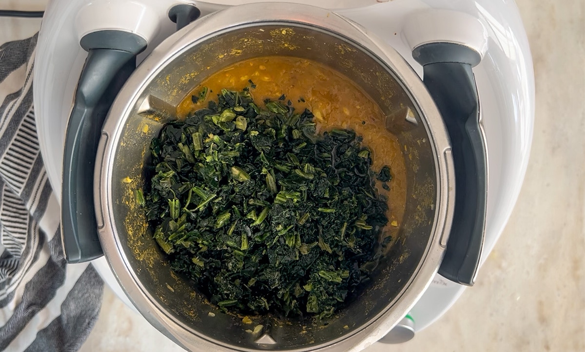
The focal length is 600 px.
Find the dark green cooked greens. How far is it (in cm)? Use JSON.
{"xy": [265, 206], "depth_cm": 36.3}
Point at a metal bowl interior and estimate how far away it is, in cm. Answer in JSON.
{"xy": [161, 110], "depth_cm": 33.9}
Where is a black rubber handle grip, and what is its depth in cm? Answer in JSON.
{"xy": [465, 153], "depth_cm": 29.9}
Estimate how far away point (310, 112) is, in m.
0.366
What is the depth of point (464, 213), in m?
0.304
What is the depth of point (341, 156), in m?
0.366
